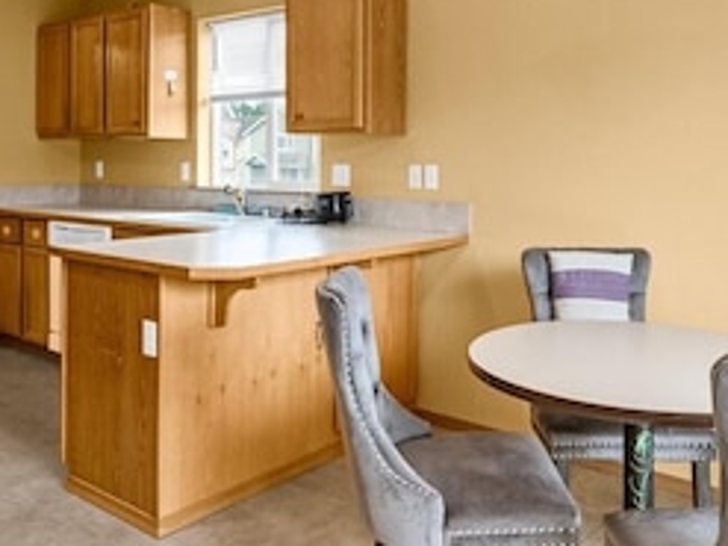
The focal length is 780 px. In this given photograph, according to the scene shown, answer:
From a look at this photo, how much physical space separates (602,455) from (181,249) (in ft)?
5.15

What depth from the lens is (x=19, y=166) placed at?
17.2ft

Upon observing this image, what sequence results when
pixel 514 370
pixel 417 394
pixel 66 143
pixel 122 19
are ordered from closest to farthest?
1. pixel 514 370
2. pixel 417 394
3. pixel 122 19
4. pixel 66 143

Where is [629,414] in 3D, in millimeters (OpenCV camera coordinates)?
(544, 277, 1653)

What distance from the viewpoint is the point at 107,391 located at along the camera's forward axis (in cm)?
286

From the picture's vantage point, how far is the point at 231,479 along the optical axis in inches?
116

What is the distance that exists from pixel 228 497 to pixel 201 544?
10.9 inches

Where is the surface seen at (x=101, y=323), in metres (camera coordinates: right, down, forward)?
(-0.93, 0.16, 2.83)

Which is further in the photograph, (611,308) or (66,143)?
(66,143)

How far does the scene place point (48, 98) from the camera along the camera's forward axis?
17.0 ft

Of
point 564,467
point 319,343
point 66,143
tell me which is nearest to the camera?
point 564,467

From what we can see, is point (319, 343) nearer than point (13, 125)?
Yes

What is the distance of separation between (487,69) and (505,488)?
201cm

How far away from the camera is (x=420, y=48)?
3.58 m

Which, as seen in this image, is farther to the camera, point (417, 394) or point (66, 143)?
point (66, 143)

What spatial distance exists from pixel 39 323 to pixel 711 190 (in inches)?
151

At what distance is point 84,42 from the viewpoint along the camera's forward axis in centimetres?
488

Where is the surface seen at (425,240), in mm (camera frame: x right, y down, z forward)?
(267, -158, 3364)

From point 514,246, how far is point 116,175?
3127 mm

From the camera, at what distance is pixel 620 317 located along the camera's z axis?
2805 mm

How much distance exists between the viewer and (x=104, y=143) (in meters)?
5.40

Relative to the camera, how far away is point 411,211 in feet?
12.3

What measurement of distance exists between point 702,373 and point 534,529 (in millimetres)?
543
